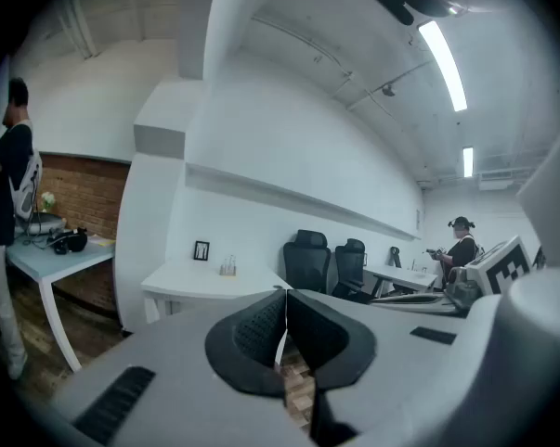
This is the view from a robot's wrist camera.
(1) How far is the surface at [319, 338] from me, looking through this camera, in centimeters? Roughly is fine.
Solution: 7
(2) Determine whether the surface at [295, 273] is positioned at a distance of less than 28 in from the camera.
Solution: no
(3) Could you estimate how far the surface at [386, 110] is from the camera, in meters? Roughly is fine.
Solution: 1.46
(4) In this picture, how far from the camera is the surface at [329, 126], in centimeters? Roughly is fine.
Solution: 147
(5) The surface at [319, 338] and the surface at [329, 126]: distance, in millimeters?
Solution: 1983
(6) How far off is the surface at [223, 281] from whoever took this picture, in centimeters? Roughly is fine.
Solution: 75
